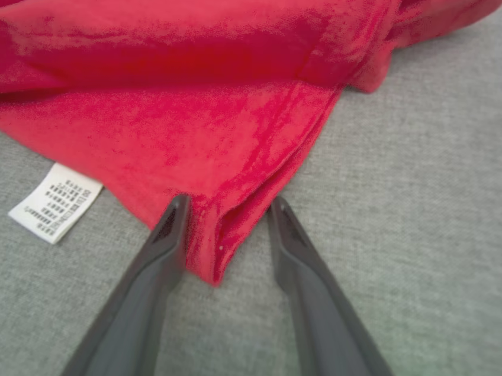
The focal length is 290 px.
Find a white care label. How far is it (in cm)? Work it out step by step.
Position in the image: (63, 195)
Edge pixels: (30, 230), (80, 174)
Size in pixels = √((80 - 30)² + (230 - 174)²) = 75 px
True size ≈ 2.6 cm
Depth = focal length × true size / size in pixels = 290 × 2.6 / 75 = 10.1 cm
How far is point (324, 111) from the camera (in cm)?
11.3
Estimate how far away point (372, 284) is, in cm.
8.3
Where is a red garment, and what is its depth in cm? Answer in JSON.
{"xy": [163, 80], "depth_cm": 12.1}
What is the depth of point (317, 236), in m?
0.090
